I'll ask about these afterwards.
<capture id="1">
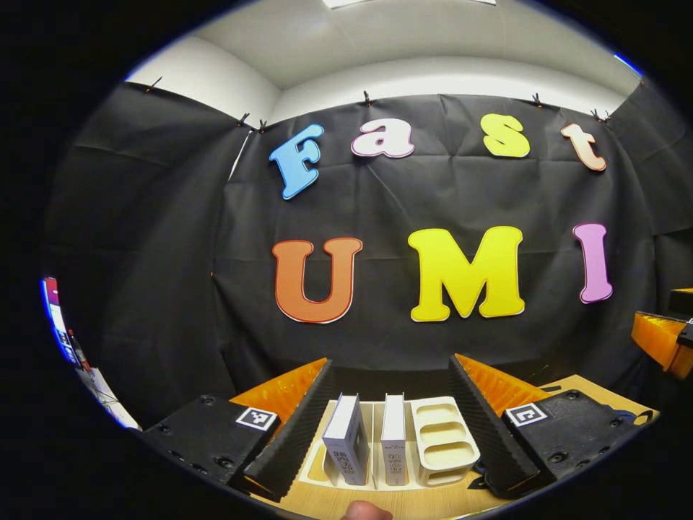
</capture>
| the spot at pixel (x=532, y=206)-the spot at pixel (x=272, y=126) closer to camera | The spot at pixel (x=532, y=206). |
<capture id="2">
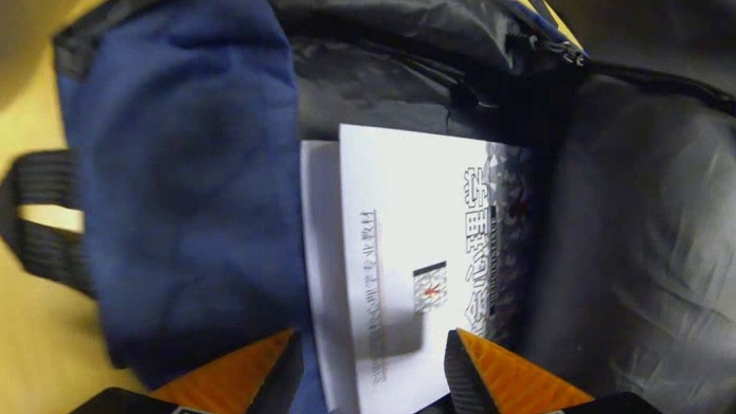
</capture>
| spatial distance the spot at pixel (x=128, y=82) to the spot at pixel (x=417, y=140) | 11.9 centimeters. |
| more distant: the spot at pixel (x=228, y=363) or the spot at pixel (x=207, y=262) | The spot at pixel (x=207, y=262). |
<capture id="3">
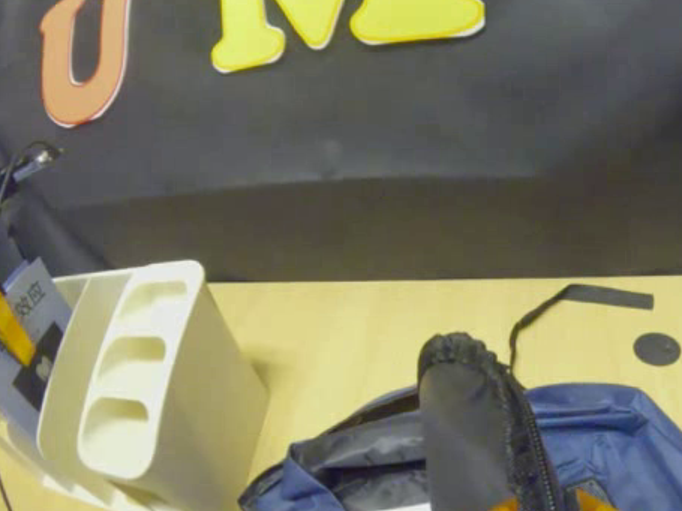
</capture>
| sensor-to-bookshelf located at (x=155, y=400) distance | 39.3 centimeters. |
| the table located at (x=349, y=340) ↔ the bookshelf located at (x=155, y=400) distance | 30.7 centimeters. |
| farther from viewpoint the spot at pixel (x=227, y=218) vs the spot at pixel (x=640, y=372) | The spot at pixel (x=227, y=218). |
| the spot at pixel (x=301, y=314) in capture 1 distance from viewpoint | 74.8 centimeters. |
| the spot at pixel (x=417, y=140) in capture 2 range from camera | 13.2 centimeters. |
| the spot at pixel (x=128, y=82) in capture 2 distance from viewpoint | 9.4 centimeters. |
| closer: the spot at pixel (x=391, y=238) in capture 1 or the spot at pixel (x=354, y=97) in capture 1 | The spot at pixel (x=391, y=238) in capture 1. |
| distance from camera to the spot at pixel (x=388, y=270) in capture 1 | 67.8 centimeters. |
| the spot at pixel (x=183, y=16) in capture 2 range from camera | 9.7 centimeters. |
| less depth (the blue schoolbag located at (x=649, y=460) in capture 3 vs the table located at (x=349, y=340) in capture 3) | The blue schoolbag. |
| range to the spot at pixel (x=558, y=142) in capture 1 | 45.4 centimeters. |
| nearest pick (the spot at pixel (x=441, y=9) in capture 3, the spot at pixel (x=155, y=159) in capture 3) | The spot at pixel (x=441, y=9) in capture 3. |
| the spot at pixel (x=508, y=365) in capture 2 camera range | 10.1 centimeters. |
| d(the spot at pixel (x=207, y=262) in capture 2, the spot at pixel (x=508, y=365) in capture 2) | 12.4 centimeters. |
